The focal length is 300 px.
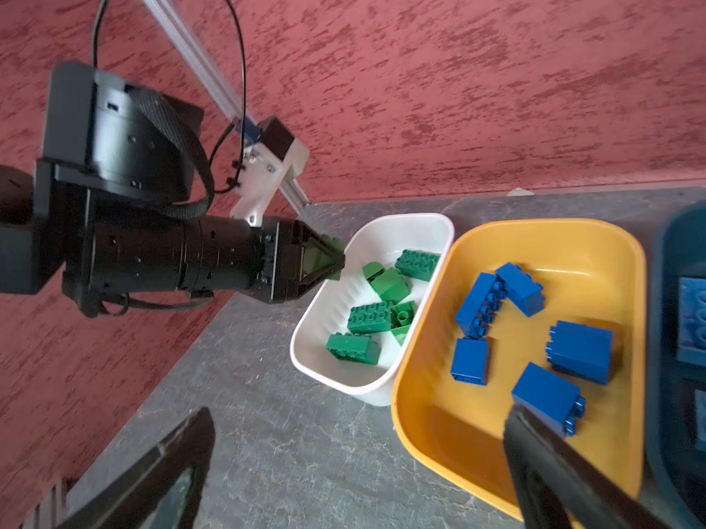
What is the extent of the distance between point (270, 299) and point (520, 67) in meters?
0.378

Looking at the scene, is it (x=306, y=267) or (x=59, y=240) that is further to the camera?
(x=306, y=267)

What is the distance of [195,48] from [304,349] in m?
0.636

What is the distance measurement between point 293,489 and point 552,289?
34.6 centimetres

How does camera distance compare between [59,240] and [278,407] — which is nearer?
[59,240]

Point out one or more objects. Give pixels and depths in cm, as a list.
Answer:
- long dark blue brick (479, 303): 31.8 cm
- shorter dark blue brick (521, 281): 30.9 cm

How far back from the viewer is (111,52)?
1.759 ft

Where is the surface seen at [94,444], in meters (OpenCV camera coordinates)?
(-0.500, 0.325, 0.584)

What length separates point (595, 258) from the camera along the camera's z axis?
11.50 inches

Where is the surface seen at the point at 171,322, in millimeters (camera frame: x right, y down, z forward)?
(-403, 120, 666)

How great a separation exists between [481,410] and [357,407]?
0.454 ft

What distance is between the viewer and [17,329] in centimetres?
48.6

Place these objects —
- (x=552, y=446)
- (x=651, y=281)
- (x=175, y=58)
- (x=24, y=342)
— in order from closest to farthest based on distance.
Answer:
1. (x=552, y=446)
2. (x=651, y=281)
3. (x=24, y=342)
4. (x=175, y=58)

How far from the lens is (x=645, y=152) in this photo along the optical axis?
0.345m

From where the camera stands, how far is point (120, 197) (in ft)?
0.568

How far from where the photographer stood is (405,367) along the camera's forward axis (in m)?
0.279

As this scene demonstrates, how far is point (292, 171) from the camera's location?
26.8 centimetres

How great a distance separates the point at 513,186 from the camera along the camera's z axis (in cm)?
47.1
